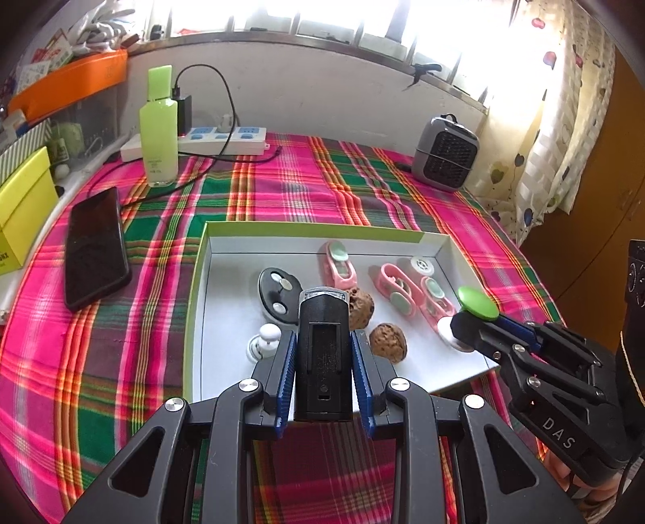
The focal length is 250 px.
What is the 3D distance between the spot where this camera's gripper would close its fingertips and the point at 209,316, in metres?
0.088

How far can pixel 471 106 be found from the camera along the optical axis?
0.495 metres

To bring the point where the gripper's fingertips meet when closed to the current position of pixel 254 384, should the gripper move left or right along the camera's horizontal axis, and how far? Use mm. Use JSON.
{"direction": "left", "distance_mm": 23}

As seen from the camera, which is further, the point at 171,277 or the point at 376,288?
the point at 376,288

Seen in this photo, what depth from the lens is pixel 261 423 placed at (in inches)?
2.60

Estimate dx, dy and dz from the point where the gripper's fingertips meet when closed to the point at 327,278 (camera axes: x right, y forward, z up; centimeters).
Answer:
(0.5, 7.8, 3.1)

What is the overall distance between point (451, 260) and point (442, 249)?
0.018 m

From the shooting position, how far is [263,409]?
0.237 ft

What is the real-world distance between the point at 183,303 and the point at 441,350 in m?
0.213

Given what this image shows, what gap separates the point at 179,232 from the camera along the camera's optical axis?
0.210 meters

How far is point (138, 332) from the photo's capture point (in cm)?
14.2

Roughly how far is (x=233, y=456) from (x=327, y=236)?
0.610 ft

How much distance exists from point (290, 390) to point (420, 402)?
4.9cm

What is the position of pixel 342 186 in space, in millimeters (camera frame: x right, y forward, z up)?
(28, 328, 122)

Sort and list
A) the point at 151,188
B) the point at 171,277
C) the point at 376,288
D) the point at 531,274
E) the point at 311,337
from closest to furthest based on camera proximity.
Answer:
the point at 311,337, the point at 171,277, the point at 376,288, the point at 151,188, the point at 531,274

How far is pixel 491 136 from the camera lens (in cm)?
51.9

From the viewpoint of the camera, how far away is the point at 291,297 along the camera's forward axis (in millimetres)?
175

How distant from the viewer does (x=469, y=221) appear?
369 millimetres

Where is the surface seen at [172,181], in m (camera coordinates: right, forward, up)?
(-0.194, 0.264, 0.120)

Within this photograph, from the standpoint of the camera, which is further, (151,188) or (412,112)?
(412,112)

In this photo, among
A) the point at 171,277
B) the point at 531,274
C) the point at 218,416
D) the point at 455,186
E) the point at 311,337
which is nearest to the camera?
the point at 218,416

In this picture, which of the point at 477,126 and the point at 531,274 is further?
the point at 477,126

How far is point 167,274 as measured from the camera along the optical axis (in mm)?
180

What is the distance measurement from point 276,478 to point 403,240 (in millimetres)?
226

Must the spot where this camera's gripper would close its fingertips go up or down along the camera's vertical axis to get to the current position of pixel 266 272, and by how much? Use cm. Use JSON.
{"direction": "up", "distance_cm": 3.6}

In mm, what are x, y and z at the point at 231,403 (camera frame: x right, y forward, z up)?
(-29, 68, -41)

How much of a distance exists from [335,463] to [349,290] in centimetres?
12.0
